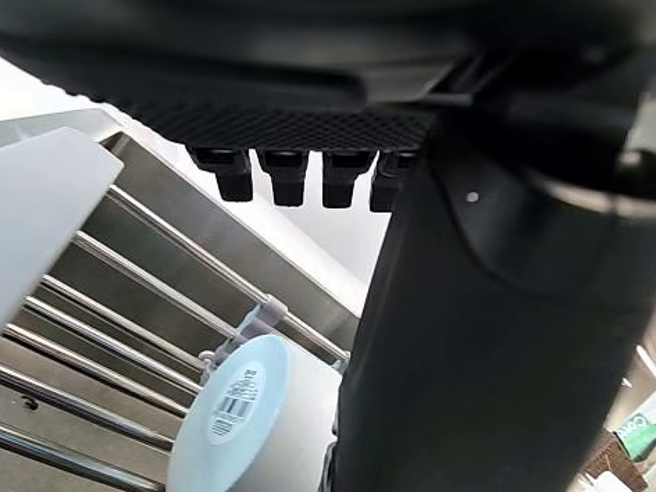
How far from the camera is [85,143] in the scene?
0.179 metres

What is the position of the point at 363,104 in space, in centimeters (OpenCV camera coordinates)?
(0.5, -1.8, 5.5)

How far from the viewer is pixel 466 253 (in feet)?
0.165

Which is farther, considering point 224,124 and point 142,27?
point 224,124

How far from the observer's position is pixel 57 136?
0.525 feet

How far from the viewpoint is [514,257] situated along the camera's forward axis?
0.157ft

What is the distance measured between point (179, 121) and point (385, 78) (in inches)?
1.62

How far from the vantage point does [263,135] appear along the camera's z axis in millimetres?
78

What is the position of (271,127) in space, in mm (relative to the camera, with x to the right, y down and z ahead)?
(-10, -21, 75)

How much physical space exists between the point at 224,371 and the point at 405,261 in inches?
6.75

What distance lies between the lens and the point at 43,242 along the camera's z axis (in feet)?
0.342

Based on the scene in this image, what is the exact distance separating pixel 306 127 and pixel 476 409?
5.1 centimetres

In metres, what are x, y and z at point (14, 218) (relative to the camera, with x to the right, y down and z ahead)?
(-0.078, -0.007, 0.102)

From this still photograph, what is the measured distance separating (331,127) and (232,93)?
2.2cm

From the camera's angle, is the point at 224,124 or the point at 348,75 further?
the point at 224,124

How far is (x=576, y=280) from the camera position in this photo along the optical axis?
47 millimetres

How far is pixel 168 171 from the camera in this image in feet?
1.165

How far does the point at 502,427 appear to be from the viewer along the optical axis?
0.173 feet

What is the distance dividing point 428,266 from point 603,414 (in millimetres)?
28

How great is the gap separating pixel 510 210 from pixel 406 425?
0.105 feet

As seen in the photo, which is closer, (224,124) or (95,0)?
(95,0)
